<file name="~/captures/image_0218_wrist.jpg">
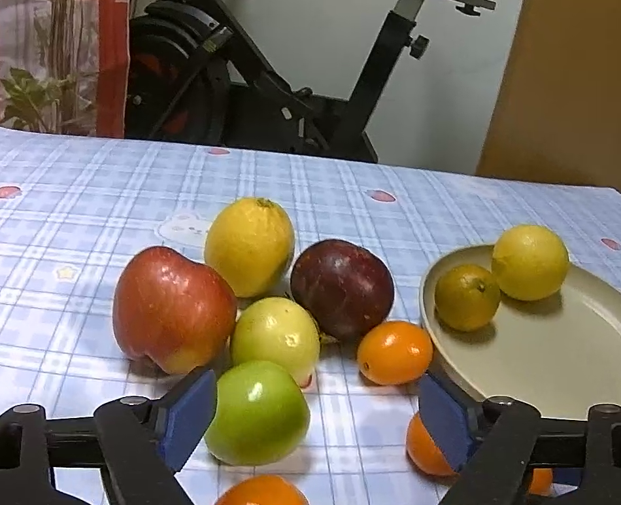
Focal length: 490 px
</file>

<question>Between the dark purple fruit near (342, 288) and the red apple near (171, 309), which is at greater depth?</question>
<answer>dark purple fruit</answer>
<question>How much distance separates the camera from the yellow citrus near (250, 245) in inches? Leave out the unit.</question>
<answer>10.2</answer>
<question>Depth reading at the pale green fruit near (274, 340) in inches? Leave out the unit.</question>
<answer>8.7</answer>
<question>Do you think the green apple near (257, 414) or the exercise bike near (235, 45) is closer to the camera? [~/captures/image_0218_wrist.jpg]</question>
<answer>green apple</answer>
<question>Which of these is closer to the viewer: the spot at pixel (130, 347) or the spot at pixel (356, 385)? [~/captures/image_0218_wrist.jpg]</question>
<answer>spot at pixel (130, 347)</answer>
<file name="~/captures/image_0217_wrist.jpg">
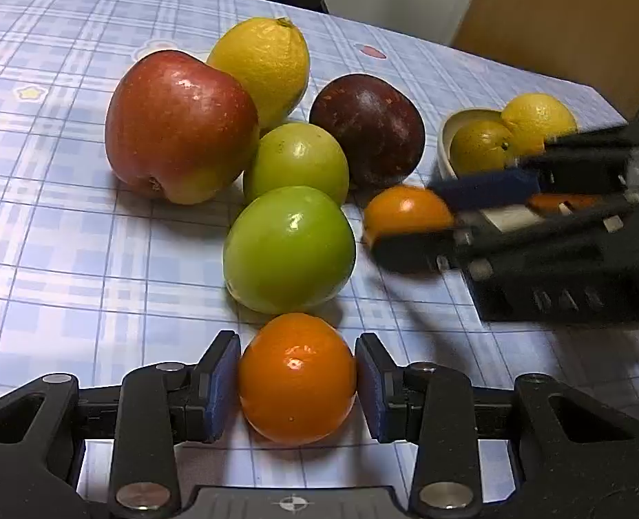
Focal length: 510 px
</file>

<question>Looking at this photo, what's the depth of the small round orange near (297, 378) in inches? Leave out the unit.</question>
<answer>4.9</answer>
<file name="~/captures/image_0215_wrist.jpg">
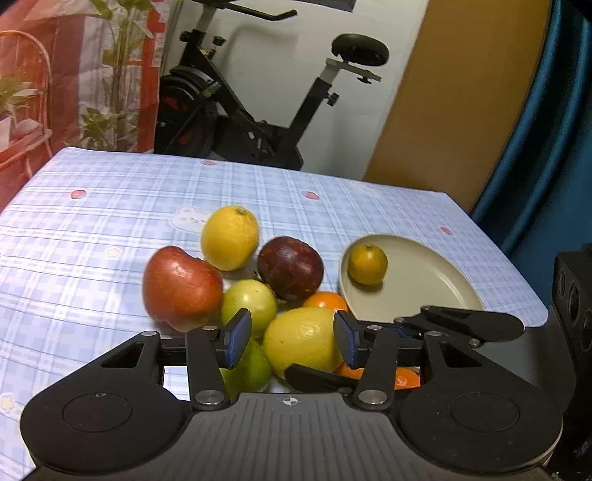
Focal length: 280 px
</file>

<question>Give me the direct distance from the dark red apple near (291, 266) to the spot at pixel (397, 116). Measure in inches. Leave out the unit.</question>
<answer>19.5</answer>
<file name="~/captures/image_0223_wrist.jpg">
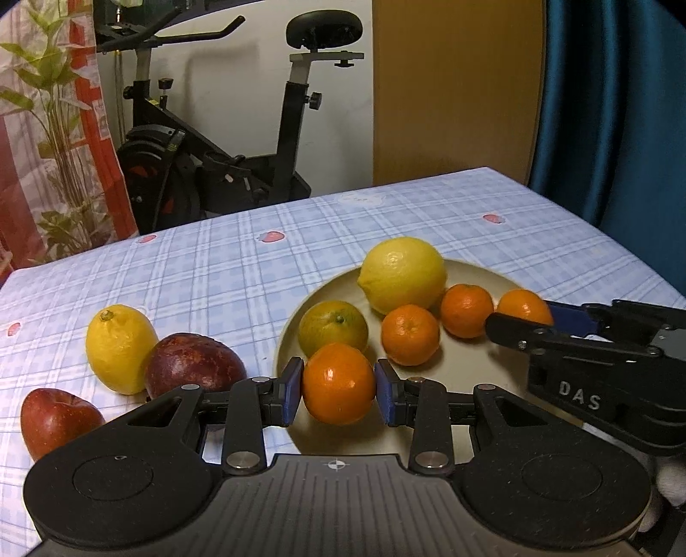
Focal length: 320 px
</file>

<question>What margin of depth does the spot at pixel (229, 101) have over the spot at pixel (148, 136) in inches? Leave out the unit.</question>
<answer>6.0</answer>
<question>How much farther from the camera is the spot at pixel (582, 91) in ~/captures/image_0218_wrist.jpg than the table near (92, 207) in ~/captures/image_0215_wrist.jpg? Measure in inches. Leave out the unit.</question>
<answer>11.5</answer>
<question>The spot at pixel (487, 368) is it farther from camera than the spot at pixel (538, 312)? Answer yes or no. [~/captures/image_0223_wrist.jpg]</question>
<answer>Yes.</answer>
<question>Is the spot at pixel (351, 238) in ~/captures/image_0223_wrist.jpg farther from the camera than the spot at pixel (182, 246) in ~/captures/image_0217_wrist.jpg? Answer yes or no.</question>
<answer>Yes.</answer>
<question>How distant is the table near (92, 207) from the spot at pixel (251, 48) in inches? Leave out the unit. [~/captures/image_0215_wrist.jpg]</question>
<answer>41.9</answer>
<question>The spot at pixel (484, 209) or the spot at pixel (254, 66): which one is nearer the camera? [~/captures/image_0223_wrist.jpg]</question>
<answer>spot at pixel (484, 209)</answer>
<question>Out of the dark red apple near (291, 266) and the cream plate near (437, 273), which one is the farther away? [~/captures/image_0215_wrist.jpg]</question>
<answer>cream plate</answer>
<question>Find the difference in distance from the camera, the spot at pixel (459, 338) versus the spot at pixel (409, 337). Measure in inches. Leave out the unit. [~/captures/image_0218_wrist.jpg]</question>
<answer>2.2</answer>
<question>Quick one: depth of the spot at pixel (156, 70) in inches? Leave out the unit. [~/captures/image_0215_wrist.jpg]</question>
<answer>29.1</answer>
